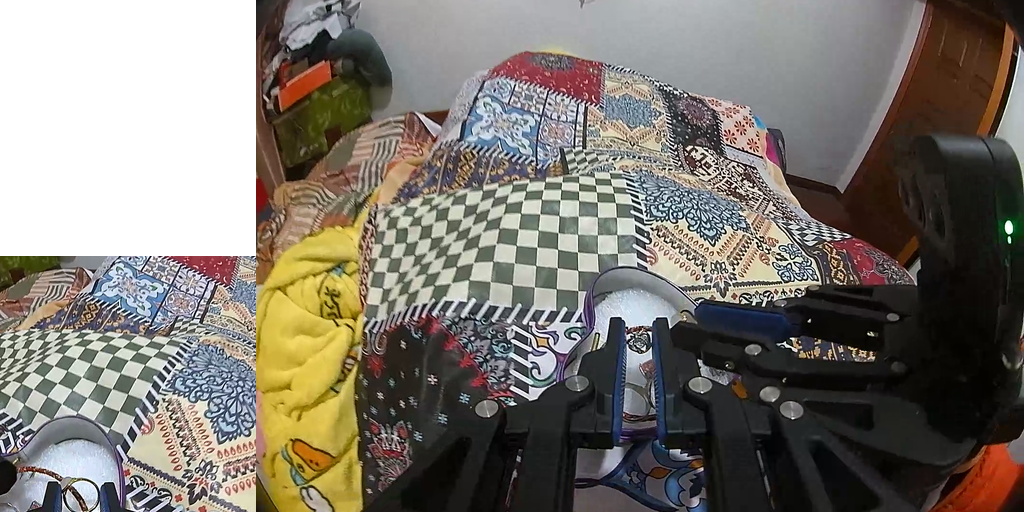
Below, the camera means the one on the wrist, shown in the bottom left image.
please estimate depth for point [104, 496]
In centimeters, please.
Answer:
About 10.3 centimeters.
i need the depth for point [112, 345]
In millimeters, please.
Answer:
About 230 millimeters.
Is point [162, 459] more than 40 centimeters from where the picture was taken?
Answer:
No.
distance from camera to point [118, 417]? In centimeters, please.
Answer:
About 18.8 centimeters.
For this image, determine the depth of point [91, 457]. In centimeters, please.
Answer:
About 15.3 centimeters.
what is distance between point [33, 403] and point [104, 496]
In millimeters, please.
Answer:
About 121 millimeters.
